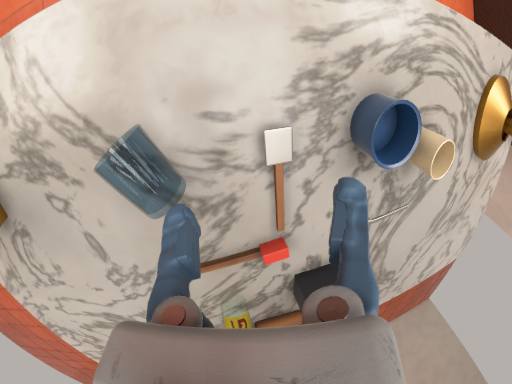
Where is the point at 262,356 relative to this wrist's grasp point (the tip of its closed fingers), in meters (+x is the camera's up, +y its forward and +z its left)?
(-0.024, -0.084, 0.002)

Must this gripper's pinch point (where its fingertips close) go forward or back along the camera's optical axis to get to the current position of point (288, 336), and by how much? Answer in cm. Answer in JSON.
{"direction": "back", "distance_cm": 8.1}

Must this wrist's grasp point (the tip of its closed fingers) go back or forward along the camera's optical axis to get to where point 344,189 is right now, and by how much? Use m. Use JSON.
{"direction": "back", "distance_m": 0.023}

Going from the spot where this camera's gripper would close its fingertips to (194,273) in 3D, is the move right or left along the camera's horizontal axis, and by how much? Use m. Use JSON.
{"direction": "left", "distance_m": 0.031}

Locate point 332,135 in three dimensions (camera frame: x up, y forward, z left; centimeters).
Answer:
(8.1, 32.0, -11.0)

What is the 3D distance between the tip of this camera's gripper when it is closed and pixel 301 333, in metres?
0.08

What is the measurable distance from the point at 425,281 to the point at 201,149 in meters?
4.75

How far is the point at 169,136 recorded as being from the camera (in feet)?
0.87

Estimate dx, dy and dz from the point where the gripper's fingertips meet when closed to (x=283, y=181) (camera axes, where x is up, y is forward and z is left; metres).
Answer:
(0.023, 0.207, -0.035)

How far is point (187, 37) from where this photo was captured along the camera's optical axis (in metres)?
0.21

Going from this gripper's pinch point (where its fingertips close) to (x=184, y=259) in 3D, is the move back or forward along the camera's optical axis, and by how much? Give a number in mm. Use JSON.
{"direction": "back", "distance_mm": 30}

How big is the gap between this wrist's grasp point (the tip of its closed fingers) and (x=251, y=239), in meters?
0.27

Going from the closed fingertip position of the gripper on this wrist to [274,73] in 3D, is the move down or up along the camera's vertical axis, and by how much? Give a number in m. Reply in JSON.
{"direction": "up", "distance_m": 0.150}

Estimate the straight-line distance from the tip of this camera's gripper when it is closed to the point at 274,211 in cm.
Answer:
24.6

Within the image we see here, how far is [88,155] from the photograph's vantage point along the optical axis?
24.6 centimetres

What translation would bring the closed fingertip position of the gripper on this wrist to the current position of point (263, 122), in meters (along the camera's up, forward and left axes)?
(0.096, 0.164, -0.006)

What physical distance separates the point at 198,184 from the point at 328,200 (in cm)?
21.5

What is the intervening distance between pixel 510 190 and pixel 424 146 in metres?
3.53

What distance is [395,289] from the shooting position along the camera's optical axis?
723 millimetres

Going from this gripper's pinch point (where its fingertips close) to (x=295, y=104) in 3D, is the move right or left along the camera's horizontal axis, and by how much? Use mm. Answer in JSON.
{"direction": "right", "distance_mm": 47}
